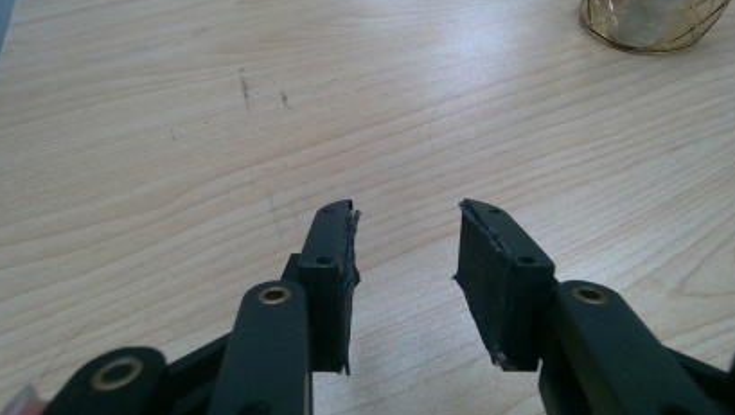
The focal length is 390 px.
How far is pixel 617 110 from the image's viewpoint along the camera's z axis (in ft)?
0.662

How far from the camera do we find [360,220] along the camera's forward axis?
174 millimetres

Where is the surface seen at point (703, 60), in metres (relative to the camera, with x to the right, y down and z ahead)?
(0.190, -0.083, 0.219)

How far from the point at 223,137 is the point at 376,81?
9.1cm

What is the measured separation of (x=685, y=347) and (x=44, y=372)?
0.233 m

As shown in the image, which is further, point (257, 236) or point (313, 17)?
point (313, 17)

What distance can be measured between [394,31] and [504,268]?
0.217 metres

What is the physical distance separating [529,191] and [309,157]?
0.106 meters

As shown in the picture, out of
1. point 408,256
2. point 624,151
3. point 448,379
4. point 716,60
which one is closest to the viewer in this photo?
point 448,379

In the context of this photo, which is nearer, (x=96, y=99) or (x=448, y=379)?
(x=448, y=379)

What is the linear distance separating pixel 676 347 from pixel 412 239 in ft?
0.331

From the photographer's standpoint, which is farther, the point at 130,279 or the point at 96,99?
the point at 96,99

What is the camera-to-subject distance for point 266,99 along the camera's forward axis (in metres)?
0.223

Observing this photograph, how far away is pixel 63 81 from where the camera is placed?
0.805ft

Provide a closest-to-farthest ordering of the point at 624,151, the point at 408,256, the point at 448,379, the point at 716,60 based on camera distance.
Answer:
the point at 448,379
the point at 408,256
the point at 624,151
the point at 716,60

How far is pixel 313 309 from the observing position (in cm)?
7.8

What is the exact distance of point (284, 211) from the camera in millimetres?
179

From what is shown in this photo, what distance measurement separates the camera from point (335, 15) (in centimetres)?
26.8

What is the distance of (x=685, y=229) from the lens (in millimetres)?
161

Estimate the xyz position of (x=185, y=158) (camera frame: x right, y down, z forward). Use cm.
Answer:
(-9.4, -2.5, 20.1)

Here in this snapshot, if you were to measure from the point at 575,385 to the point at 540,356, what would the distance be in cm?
1.1

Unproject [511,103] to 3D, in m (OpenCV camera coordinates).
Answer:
(0.077, -0.056, 0.209)

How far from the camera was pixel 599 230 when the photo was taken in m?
0.163
